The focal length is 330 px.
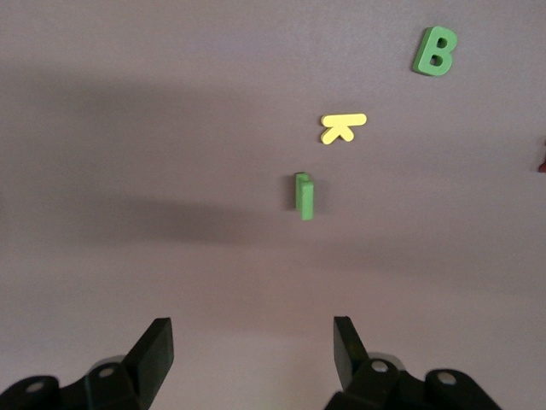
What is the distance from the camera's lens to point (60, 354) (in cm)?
32.5

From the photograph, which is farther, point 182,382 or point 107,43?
point 182,382

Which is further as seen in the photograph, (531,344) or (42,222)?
(531,344)

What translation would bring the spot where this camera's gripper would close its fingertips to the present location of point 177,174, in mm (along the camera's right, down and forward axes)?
(-67, -85, 100)

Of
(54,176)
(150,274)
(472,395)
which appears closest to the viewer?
(472,395)

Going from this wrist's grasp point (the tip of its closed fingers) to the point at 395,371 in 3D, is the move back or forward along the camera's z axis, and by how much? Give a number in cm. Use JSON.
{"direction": "back", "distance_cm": 5.8}

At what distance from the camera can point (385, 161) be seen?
0.901ft

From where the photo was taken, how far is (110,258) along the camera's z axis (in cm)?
28.8

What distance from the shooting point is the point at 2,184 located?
0.26 m

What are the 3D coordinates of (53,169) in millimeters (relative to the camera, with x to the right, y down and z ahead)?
(-172, -29, 254)

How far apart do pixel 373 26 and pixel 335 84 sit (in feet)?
0.15

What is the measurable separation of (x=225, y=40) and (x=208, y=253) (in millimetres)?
172

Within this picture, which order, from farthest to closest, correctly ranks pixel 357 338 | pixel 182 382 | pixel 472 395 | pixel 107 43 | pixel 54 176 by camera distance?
pixel 182 382 → pixel 54 176 → pixel 107 43 → pixel 357 338 → pixel 472 395

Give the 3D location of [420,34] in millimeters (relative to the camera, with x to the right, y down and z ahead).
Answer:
(106, -126, 239)

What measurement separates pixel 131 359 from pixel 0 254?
0.798 ft

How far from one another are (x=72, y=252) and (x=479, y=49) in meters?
0.37

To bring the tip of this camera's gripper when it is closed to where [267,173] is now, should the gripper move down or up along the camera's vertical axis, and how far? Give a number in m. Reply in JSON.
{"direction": "up", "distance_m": 0.086}

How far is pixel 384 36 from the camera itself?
0.24 meters

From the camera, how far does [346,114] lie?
0.843 ft

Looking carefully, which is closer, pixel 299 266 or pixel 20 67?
pixel 20 67

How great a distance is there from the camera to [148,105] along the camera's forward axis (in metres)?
0.24

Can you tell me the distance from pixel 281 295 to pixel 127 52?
0.24 m

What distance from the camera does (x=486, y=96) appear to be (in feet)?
0.85

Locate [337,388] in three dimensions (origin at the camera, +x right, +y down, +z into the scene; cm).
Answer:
(7.2, 20.9, 37.7)

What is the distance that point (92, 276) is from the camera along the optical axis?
29.3 cm

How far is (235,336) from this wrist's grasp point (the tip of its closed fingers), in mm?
187

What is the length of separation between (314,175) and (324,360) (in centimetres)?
21.2
